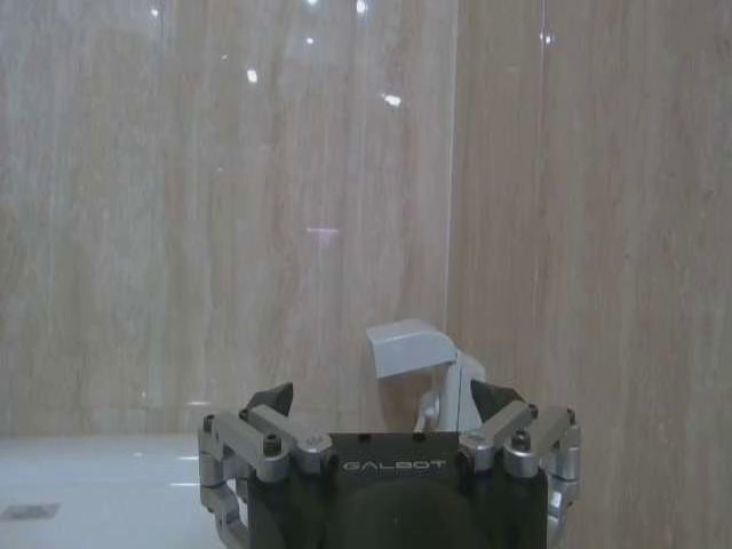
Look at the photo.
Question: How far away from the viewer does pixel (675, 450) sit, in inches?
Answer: ~9.7in

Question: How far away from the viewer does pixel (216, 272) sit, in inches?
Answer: ~22.5in

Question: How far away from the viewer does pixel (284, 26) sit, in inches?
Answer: ~23.5in

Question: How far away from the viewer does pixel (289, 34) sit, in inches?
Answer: ~23.6in

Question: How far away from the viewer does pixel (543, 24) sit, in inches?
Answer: ~15.9in

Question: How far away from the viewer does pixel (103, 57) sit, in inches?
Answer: ~21.8in

